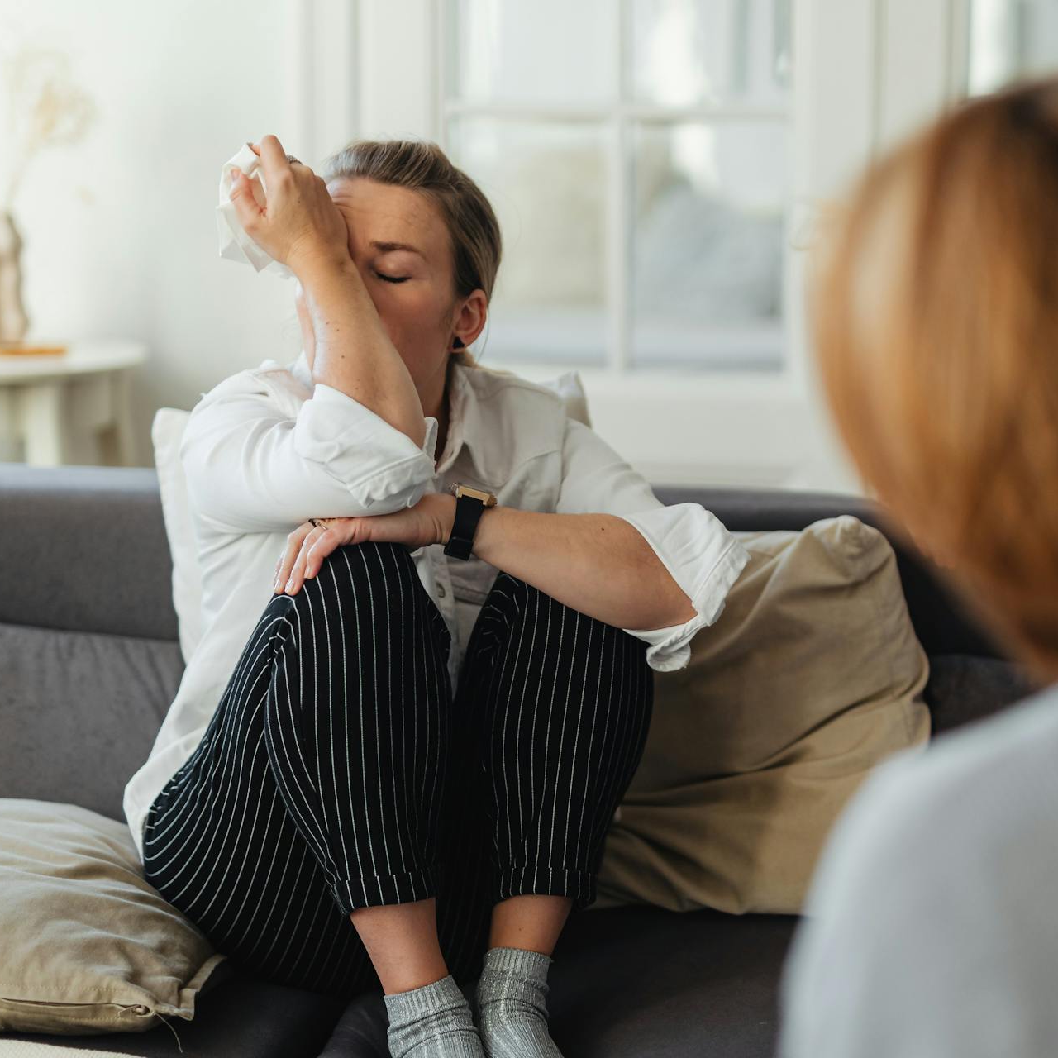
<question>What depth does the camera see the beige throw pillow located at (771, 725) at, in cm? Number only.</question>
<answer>234.6</answer>
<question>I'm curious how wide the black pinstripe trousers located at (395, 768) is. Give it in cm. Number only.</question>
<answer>38.2</answer>
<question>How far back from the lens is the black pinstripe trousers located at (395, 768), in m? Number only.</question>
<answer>2.017</answer>
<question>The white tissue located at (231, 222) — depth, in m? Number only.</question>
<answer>2.210</answer>
